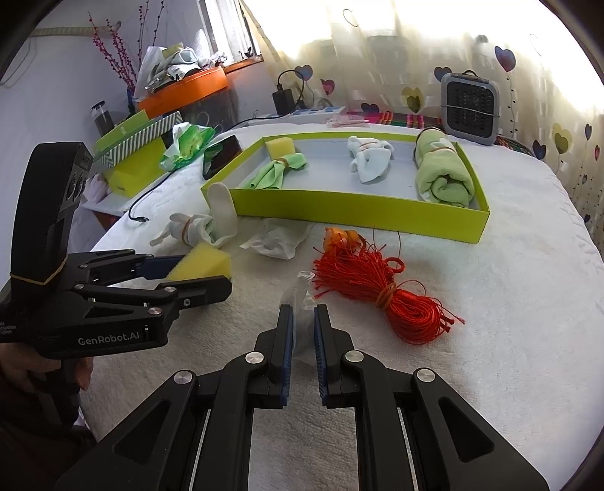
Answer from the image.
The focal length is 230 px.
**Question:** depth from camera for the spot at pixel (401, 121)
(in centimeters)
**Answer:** about 42.2 cm

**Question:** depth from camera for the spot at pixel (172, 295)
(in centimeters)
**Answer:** about 11.4 cm

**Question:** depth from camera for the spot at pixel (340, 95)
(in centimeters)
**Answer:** about 50.4 cm

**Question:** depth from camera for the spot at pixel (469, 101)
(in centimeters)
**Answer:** about 26.1 cm

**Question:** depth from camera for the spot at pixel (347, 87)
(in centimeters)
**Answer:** about 46.9 cm

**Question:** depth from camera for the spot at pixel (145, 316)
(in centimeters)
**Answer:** about 8.7 cm

